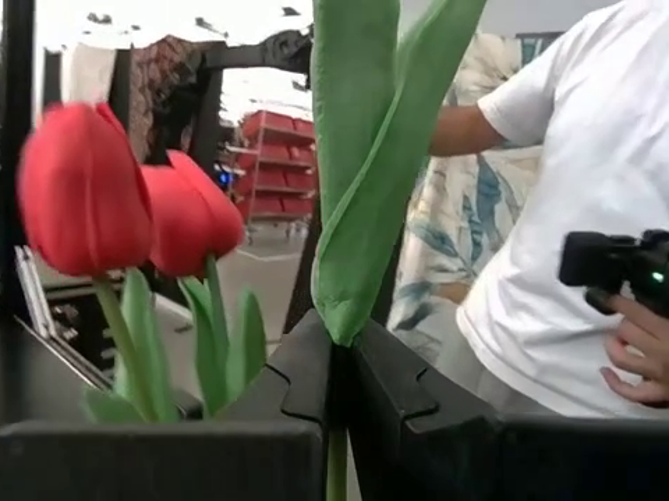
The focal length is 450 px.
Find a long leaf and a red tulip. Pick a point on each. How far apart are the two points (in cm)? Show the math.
Long leaf: pixel (346, 279), depth ≈ 9.1 cm
Red tulip: pixel (84, 189), depth ≈ 11.1 cm
Difference across the image ≈ 6.6 cm
Depth difference = 11.1 − 9.1 = 2.0 cm
Total distance = √(difference across the image² + depth difference²) = √(6.6² + 2.0²) = 6.9 cm
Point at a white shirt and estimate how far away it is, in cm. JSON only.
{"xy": [625, 96], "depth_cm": 60.3}
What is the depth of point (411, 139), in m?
0.088
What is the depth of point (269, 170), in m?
5.340
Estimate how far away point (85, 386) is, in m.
0.552
